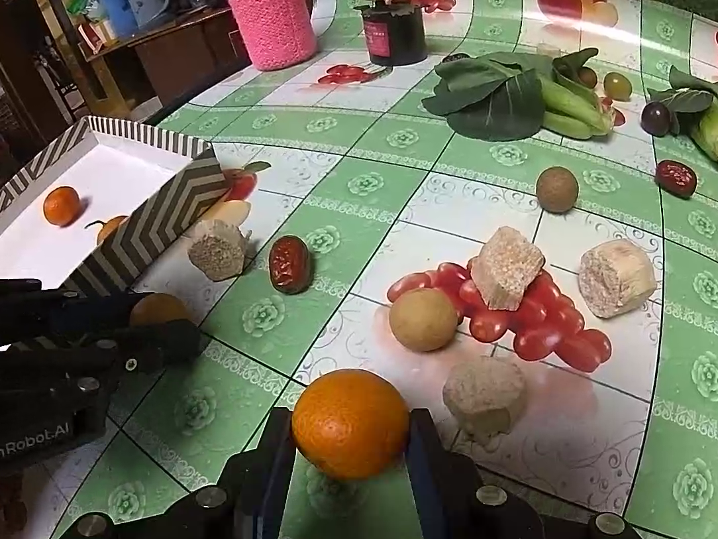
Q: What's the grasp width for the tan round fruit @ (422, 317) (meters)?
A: 0.024 metres
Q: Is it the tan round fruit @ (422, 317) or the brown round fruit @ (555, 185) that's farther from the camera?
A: The brown round fruit
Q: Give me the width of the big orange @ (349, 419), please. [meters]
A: 0.032 metres
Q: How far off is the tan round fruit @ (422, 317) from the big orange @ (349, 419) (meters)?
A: 0.051 metres
